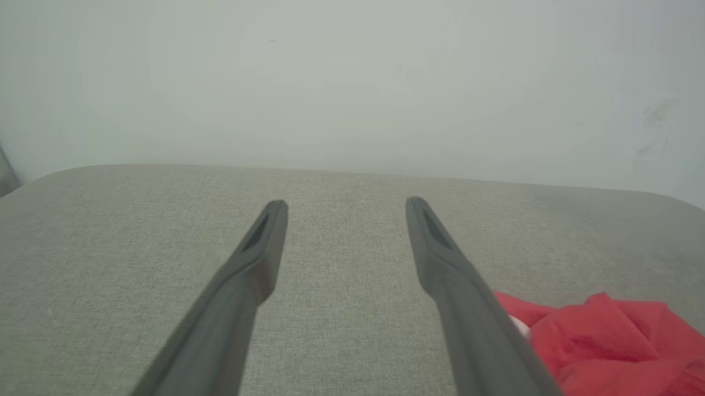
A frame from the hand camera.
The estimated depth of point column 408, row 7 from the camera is 497 millimeters.
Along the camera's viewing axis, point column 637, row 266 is 317 millimeters out.
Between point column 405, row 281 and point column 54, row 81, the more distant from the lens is point column 54, row 81.
